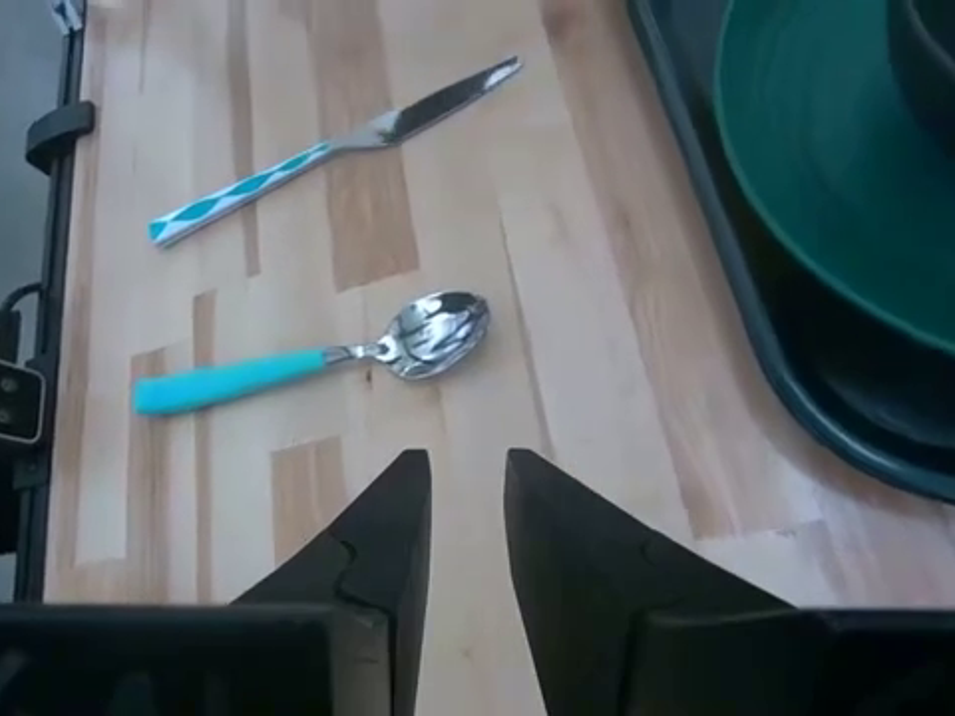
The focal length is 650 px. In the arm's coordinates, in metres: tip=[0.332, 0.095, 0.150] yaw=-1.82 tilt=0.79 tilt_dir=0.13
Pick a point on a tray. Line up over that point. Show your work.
Tray: at (930, 420)
Spot straight below the gripper: (581, 550)
Error right in the image ≈ 0.122 m
Error up in the image ≈ 0.039 m
Image right, in the arm's axes = (cos(yaw), sin(yaw)) = (cos(-1.82), sin(-1.82)) = (-0.247, -0.969)
Image up, in the arm's axes = (-sin(yaw), cos(yaw)) = (0.969, -0.247)
Move = error right · image right + error up · image up = 0.122 · (-0.247, -0.969) + 0.039 · (0.969, -0.247) = (0.008, -0.128) m
New position = tip + move = (0.332, 0.095) + (0.008, -0.128) = (0.340, -0.033) m
Length of the move = √(0.008² + (-0.128)²) = 0.128 m
Lined up before moving (within 0.02 m)? 0.128 ≥ 0.02, so no
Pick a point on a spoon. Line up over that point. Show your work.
Spoon: at (434, 331)
Spot straight below the gripper: (581, 550)
Error right in the image ≈ -0.053 m
Error up in the image ≈ 0.095 m
Image right, in the arm's axes = (cos(yaw), sin(yaw)) = (cos(-1.82), sin(-1.82)) = (-0.247, -0.969)
Image up, in the arm's axes = (-sin(yaw), cos(yaw)) = (0.969, -0.247)
Move = error right · image right + error up · image up = -0.053 · (-0.247, -0.969) + 0.095 · (0.969, -0.247) = (0.105, 0.028) m
New position = tip + move = (0.332, 0.095) + (0.105, 0.028) = (0.437, 0.123) m
Length of the move = √(0.105² + 0.028²) = 0.109 m
Lined up before moving (within 0.02 m)? 0.109 ≥ 0.02, so no
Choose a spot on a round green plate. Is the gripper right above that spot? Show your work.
Round green plate: at (900, 225)
Spot straight below the gripper: (581, 550)
Error right in the image ≈ 0.129 m
Error up in the image ≈ 0.113 m
Image right, in the arm's axes = (cos(yaw), sin(yaw)) = (cos(-1.82), sin(-1.82)) = (-0.247, -0.969)
Image up, in the arm's axes = (-sin(yaw), cos(yaw)) = (0.969, -0.247)
Move = error right · image right + error up · image up = 0.129 · (-0.247, -0.969) + 0.113 · (0.969, -0.247) = (0.078, -0.153) m
New position = tip + move = (0.332, 0.095) + (0.078, -0.153) = (0.410, -0.058) m
Length of the move = √(0.078² + (-0.153)²) = 0.172 m
Lined up (within 0.02 m)? 0.172 ≥ 0.02, so no
